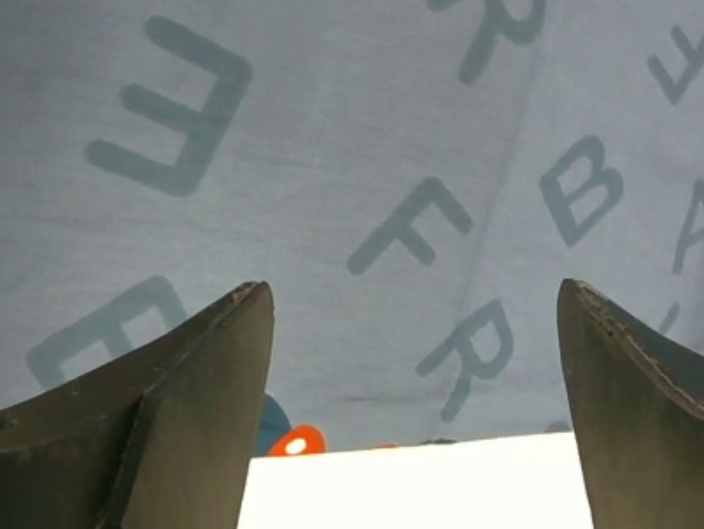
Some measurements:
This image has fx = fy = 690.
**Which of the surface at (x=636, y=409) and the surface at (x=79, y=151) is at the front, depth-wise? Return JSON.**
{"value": "surface at (x=636, y=409)"}

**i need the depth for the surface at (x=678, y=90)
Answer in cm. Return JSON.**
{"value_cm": 36.2}

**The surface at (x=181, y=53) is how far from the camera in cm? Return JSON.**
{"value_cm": 24.4}

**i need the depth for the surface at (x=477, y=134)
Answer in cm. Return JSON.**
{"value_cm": 31.1}

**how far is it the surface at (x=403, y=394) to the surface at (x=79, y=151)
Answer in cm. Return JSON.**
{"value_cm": 18.9}

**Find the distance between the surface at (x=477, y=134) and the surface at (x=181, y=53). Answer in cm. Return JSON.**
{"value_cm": 13.7}

